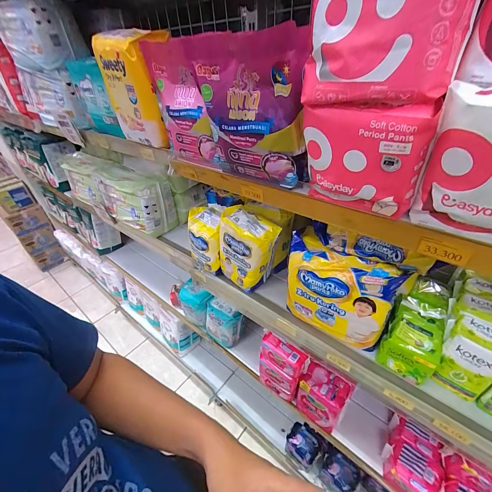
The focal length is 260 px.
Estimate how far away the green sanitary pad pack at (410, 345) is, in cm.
55.1
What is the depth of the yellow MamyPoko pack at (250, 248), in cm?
69.3
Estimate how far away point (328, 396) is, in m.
0.71
